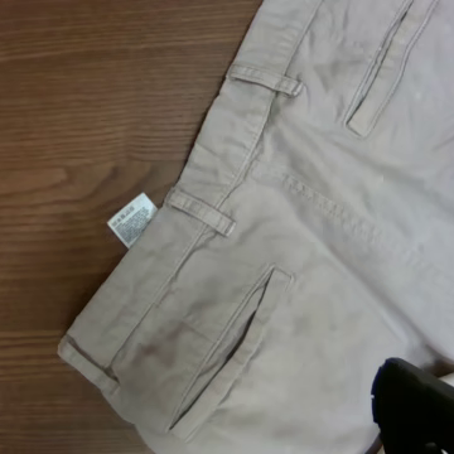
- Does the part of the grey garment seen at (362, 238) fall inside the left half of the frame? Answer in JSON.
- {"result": "no"}
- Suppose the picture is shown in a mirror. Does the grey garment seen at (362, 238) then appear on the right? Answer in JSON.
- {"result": "no"}
